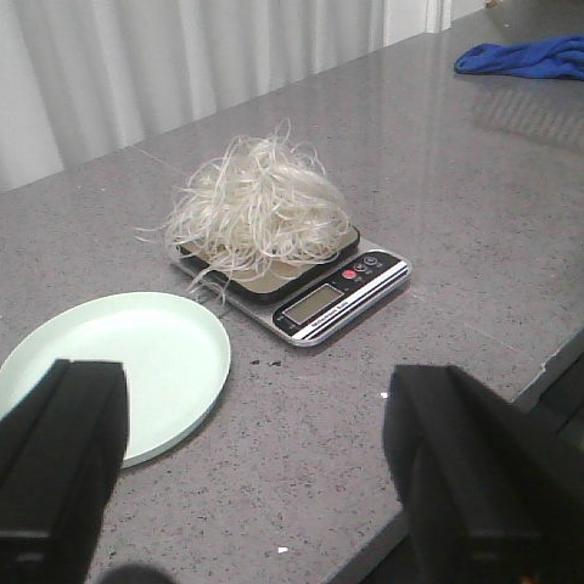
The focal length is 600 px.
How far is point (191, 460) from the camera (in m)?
0.407
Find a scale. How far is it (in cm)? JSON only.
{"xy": [305, 303], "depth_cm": 50.2}
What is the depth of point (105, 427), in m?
0.097
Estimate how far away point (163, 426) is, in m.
0.423
